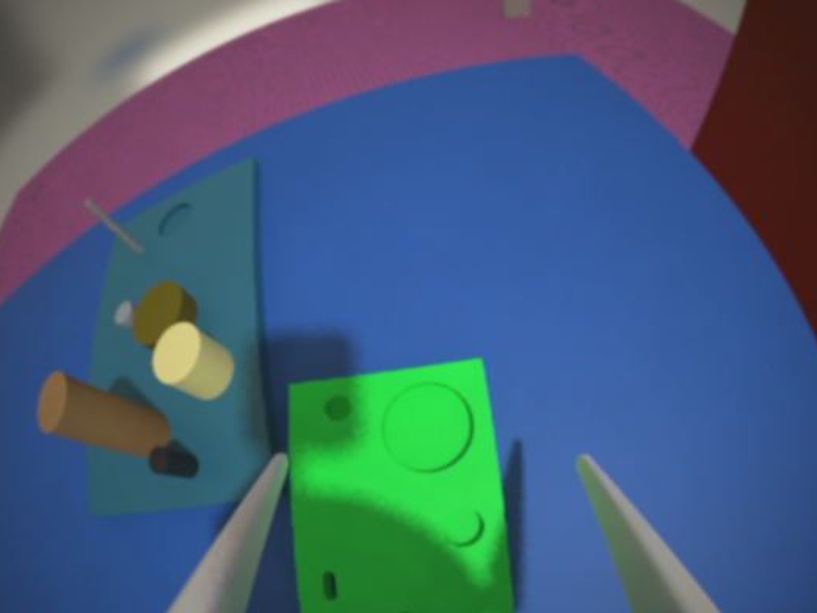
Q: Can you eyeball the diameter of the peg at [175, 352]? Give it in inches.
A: 1
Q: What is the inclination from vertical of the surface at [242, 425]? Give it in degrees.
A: 90
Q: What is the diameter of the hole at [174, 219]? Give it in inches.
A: 1
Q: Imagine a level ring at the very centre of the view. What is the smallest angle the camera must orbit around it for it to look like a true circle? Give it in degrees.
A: 29
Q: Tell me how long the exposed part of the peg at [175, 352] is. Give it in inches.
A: 1
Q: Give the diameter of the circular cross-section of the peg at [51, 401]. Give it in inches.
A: 1
